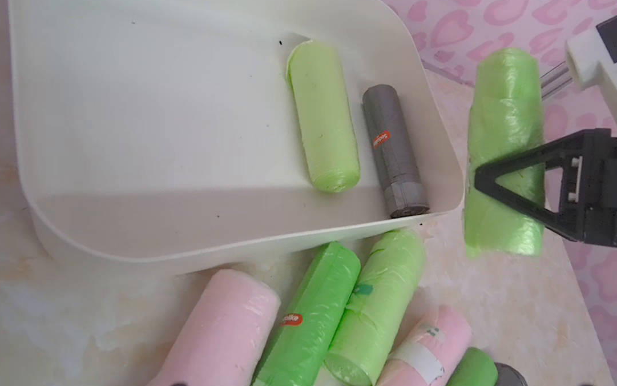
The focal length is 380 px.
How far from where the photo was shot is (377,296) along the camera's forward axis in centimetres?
31.8

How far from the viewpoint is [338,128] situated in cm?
36.5

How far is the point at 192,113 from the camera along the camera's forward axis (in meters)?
0.348

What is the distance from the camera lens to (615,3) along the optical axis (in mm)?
552

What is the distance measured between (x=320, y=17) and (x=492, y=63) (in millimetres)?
247

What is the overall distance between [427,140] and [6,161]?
1.163ft

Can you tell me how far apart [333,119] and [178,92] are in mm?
133

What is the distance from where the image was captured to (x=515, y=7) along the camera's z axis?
0.548 meters

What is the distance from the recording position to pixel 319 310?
296 mm

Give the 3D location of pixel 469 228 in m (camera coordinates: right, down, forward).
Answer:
(0.115, 0.024, 0.258)

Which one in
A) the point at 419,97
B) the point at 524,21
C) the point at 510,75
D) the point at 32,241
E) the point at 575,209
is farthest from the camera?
the point at 524,21

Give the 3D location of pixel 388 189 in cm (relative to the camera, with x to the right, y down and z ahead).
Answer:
(8.8, -0.3, 40.4)

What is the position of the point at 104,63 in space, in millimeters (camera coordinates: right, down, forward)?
(-151, -94, 328)

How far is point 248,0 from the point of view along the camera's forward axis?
39.9cm

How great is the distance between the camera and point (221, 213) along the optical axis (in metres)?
0.327

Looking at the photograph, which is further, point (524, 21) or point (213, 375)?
point (524, 21)

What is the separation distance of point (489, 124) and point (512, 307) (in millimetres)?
338

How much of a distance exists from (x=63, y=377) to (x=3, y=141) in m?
0.141

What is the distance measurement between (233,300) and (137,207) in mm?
97

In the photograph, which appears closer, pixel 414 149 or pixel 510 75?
pixel 510 75

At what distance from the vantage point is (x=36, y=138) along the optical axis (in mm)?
286

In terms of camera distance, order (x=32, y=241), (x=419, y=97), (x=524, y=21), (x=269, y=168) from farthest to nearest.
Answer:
1. (x=524, y=21)
2. (x=419, y=97)
3. (x=269, y=168)
4. (x=32, y=241)
